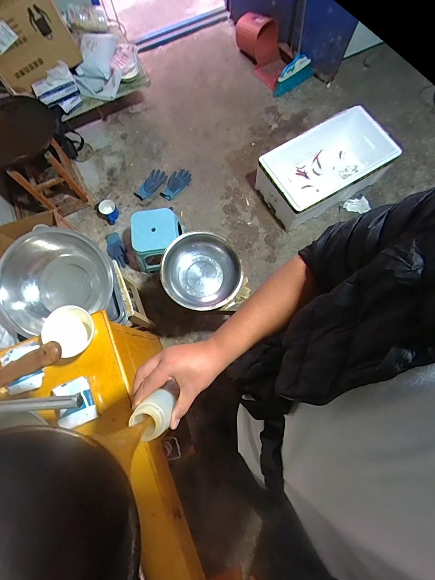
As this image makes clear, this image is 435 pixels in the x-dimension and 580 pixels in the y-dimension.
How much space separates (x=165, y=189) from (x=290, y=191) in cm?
80.3

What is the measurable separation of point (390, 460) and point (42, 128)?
81.39 inches

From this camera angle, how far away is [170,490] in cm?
82.8

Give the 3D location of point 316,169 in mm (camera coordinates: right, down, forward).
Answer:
(641, -780, 1784)

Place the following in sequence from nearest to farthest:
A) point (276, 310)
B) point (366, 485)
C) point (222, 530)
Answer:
point (366, 485), point (276, 310), point (222, 530)

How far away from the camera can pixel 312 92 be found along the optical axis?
6.154 feet

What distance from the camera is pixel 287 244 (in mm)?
1689

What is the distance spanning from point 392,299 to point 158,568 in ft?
2.700

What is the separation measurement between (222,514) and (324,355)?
4.823 feet

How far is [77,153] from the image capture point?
188.8 centimetres

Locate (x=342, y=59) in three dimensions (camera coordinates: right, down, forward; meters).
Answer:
(0.818, -1.503, 1.805)

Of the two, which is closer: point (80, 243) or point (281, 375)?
point (281, 375)

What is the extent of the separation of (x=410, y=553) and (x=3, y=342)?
116.6 centimetres

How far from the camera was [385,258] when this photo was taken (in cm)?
24.9

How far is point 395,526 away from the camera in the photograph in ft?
0.694

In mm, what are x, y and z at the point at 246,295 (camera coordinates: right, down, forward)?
(125, 22, 1196)

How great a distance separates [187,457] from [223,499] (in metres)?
0.273

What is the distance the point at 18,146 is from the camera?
1.695m

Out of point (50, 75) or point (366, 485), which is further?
point (50, 75)

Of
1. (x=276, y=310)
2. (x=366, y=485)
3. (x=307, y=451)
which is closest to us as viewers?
(x=366, y=485)

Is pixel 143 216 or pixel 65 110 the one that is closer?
pixel 143 216

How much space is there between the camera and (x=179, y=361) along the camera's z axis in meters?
0.424

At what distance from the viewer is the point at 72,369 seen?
30.65 inches
